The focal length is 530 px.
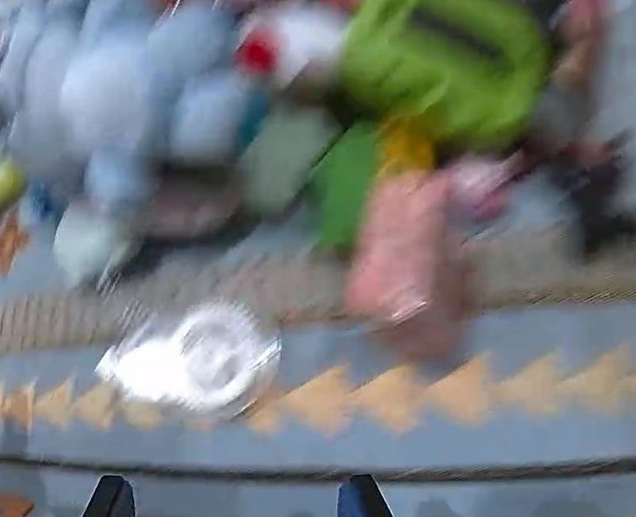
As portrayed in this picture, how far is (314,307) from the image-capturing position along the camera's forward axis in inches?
8.26

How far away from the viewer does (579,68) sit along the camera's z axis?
0.199m

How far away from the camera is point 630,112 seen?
0.644ft

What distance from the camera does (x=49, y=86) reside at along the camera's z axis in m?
0.170

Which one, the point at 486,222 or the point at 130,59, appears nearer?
the point at 130,59

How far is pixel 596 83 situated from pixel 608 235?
7.3 cm

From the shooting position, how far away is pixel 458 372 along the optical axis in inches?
7.31

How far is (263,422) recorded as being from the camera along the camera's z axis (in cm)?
20.0

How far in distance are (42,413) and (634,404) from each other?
0.265 meters

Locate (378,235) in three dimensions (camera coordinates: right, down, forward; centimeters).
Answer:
(1.7, -0.7, 15.5)

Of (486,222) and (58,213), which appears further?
(58,213)

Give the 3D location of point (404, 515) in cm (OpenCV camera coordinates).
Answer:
(3.4, 9.0, 17.3)

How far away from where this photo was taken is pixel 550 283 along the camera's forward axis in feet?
0.609

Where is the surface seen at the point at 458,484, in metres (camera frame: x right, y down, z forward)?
(0.052, 0.077, 0.172)

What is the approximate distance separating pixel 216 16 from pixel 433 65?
74 millimetres

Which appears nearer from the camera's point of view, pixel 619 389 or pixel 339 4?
pixel 619 389

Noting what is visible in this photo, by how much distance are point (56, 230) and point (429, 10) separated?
217 mm

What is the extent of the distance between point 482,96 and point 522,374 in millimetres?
97

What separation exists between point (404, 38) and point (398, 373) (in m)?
0.120

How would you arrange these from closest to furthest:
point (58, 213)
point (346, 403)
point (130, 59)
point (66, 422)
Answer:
point (130, 59) → point (346, 403) → point (66, 422) → point (58, 213)

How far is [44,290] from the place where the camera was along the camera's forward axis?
258mm

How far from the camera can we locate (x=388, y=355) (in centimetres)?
19.5

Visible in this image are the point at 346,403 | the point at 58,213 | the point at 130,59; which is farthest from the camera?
the point at 58,213
